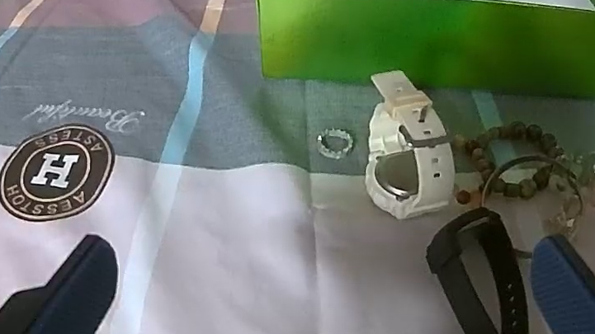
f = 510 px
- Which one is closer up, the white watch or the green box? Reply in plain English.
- Between the white watch and the green box, the one that comes first in depth is the white watch.
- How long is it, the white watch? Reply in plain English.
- Physically, the white watch is about 7.0 centimeters in length.
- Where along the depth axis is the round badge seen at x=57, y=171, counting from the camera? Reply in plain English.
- The round badge seen at x=57, y=171 lies at roughly 27.9 centimeters from the camera.
